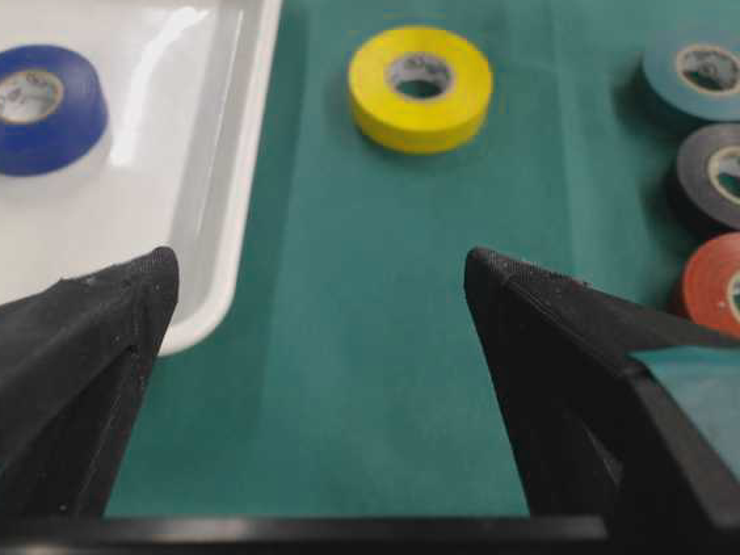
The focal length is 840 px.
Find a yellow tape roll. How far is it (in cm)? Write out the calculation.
Pixel: (420, 82)
Edge pixels: (350, 90), (492, 90)
Size in pixels = 492 − 350 = 142 px
Actual size ≈ 7.3 cm
Distance from the camera = focal length × actual size / size in pixels = 840 × 7.3 / 142 = 43.2 cm
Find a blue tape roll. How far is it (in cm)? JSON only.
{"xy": [29, 109], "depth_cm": 43.6}
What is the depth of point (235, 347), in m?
0.37
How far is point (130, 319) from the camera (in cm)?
14.0
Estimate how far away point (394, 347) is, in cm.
37.1
